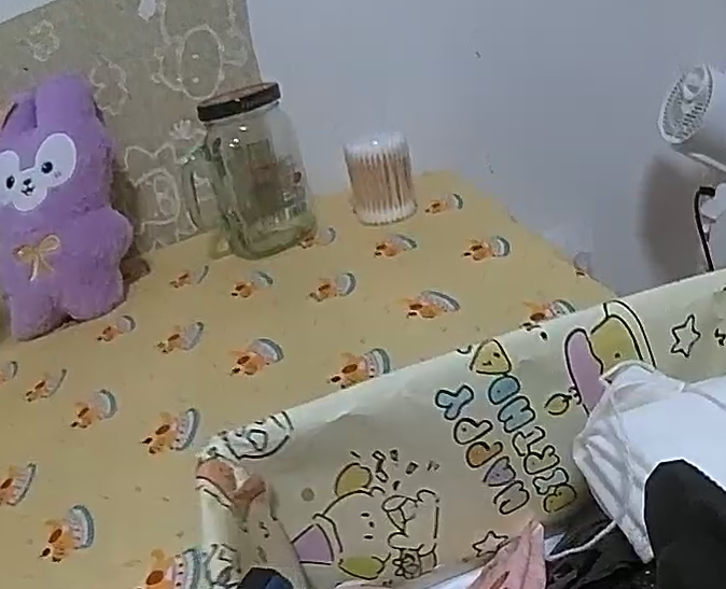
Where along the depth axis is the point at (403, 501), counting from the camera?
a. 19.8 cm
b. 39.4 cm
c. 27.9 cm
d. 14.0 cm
a.
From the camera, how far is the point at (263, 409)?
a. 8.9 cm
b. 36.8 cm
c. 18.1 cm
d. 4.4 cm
b.
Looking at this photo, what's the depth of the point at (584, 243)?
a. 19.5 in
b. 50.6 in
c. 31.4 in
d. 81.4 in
c.
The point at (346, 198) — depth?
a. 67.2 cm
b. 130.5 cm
a.
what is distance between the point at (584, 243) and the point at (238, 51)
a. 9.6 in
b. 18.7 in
b.
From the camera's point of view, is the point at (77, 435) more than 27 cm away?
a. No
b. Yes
b.
